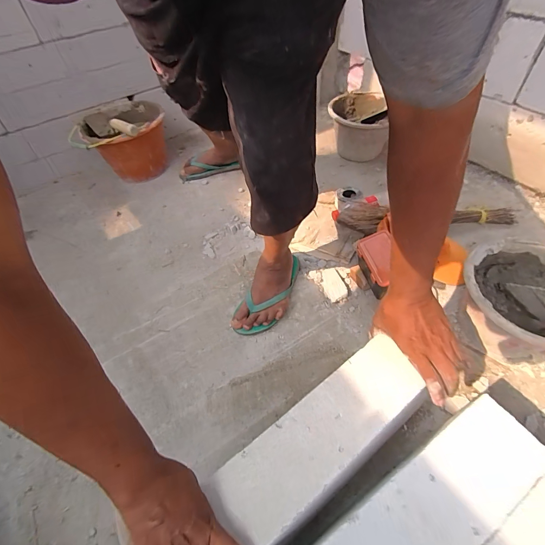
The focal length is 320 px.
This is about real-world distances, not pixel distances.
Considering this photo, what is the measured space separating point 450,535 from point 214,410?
1.428 feet

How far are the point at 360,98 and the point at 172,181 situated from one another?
77.8 cm

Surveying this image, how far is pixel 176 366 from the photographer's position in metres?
0.725

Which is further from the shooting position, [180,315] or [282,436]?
[180,315]

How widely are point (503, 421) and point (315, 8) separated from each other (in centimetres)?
57.3

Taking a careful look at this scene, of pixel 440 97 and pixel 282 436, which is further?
pixel 282 436

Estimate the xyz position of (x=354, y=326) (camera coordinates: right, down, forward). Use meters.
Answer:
(0.196, 0.129, 0.752)

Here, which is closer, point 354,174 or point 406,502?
point 406,502

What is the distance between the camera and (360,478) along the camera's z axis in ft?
1.849

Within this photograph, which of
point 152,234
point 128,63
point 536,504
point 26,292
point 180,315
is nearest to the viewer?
point 26,292

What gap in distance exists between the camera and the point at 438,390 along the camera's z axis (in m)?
0.441

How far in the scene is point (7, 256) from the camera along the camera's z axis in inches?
9.19

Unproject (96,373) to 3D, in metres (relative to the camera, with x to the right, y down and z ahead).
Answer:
(-0.167, 0.096, 0.299)

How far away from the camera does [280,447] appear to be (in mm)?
419

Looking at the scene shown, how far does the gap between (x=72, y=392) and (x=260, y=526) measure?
0.260 m

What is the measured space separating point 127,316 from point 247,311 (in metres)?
0.314

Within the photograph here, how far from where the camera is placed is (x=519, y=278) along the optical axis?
71.7 cm

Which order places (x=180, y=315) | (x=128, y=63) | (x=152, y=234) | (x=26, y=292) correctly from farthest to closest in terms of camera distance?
(x=128, y=63) → (x=152, y=234) → (x=180, y=315) → (x=26, y=292)

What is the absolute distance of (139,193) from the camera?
117.7 centimetres

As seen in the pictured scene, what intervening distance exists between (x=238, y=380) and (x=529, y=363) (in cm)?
62.2

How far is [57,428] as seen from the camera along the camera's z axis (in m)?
0.256

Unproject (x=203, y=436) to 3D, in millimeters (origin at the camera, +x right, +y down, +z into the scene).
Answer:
(-135, 321, 617)

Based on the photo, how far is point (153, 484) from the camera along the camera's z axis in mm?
332
